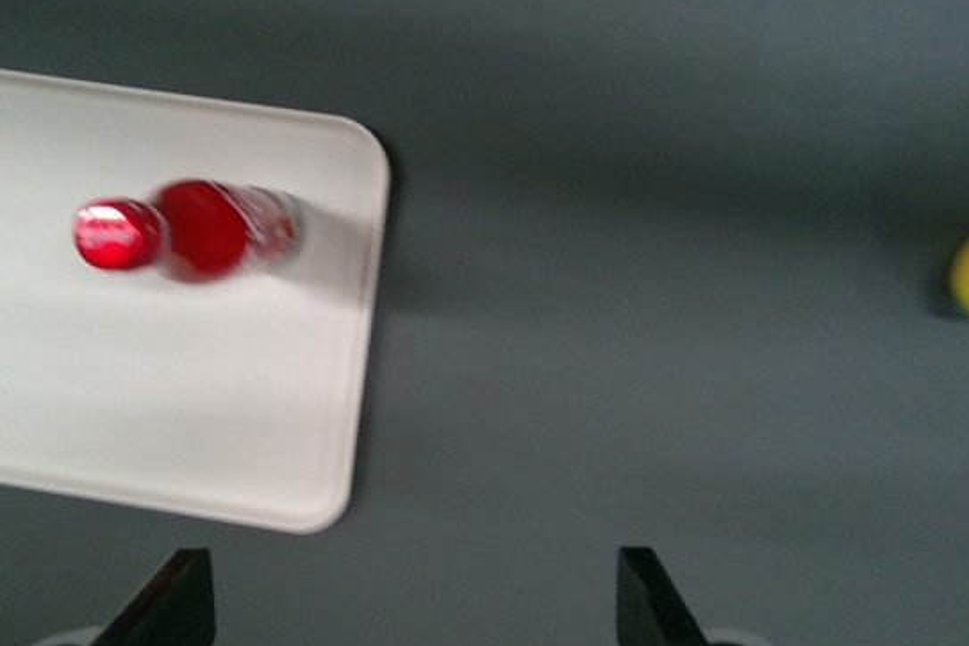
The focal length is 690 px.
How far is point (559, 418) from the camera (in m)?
0.45
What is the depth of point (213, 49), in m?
0.42
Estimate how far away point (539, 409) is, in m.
0.45
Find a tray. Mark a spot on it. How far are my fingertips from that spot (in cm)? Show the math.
Where the fingertips would meet: at (407, 560), depth ≈ 15.5 cm
Tray: at (86, 377), depth ≈ 45.5 cm
Ahead = object depth − fingertip depth = 45.5 − 15.5 = 30.0 cm
Right of the fingertips ≈ -23.3 cm
Down from the fingertips ≈ -1.7 cm
Total distance = √(ahead² + right² + down²) = √(30.0² + (-23.3)² + (-1.7)²) = 38.0 cm
